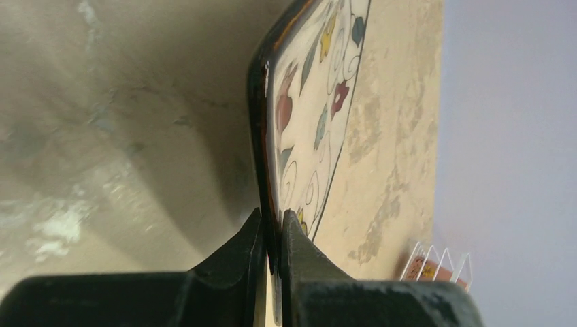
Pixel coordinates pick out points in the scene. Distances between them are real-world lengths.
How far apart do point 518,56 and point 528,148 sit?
6.75 inches

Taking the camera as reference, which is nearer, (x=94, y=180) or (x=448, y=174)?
(x=94, y=180)

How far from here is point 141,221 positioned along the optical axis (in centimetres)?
19.4

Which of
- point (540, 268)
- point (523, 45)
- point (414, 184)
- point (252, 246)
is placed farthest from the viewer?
point (540, 268)

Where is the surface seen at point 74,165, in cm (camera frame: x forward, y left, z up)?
(15.7, 11.8, 0.0)

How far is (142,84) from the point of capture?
0.563 feet

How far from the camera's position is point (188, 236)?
0.732 ft

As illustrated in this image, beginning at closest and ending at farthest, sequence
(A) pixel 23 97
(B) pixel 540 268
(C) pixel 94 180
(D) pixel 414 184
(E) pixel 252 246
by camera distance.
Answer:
(E) pixel 252 246, (A) pixel 23 97, (C) pixel 94 180, (D) pixel 414 184, (B) pixel 540 268

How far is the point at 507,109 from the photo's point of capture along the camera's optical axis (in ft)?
1.660

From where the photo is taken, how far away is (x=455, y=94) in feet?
1.792

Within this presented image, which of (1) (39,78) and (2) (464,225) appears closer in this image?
(1) (39,78)

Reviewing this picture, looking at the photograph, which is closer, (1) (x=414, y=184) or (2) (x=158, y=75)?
(2) (x=158, y=75)

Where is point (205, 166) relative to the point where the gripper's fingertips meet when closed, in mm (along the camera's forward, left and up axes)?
(70, 57, 23)

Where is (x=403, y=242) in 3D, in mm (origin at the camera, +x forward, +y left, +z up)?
(624, -237, -165)

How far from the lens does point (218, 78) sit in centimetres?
20.7

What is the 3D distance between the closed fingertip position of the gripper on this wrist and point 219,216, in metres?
0.107

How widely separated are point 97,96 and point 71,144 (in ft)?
0.095

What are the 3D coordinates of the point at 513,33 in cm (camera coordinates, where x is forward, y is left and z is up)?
(44.0, -33.5, 19.9)

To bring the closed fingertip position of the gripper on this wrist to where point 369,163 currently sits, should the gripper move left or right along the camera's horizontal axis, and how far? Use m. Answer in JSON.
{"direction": "right", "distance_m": 0.117}

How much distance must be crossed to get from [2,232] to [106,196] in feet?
0.152

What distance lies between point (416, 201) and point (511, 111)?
0.775 ft

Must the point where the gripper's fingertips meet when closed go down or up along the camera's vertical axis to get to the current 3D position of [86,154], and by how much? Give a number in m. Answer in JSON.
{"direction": "up", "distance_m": 0.030}

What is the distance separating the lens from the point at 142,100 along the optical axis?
174mm

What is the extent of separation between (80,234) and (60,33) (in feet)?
0.354

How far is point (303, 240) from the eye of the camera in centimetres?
9.8

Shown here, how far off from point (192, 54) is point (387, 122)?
30.9cm

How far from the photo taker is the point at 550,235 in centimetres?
58.9
